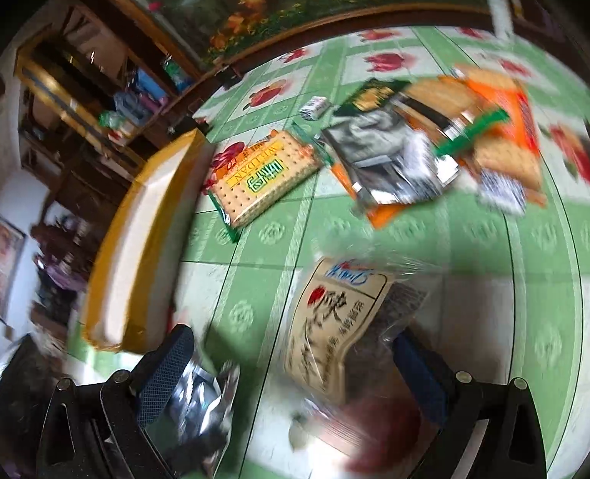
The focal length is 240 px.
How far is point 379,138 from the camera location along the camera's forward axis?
13.3cm

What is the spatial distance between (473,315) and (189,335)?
0.145 meters

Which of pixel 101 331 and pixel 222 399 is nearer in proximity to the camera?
pixel 222 399

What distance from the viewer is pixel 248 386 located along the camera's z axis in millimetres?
128

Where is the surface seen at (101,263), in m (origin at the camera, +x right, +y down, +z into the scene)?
(-0.301, 0.031, 0.275)

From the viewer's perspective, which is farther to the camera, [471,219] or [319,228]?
[319,228]

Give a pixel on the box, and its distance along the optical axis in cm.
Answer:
(141,260), 17.4 cm

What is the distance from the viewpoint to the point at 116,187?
8.966 ft

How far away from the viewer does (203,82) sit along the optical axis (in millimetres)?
1134

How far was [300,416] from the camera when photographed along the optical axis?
0.106m

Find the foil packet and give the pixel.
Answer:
(206, 411)

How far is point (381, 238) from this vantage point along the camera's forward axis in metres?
0.139

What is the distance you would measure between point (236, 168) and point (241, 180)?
0.045ft

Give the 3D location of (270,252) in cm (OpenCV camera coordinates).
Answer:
(-1.8, 1.0, 17.3)

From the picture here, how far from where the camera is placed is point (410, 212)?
0.137 meters

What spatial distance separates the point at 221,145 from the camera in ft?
1.029

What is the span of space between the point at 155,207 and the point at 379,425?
15.08 inches

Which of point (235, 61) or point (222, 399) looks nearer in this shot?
point (222, 399)

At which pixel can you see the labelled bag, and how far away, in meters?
(333, 323), 0.090 meters

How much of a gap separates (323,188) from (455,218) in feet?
0.330
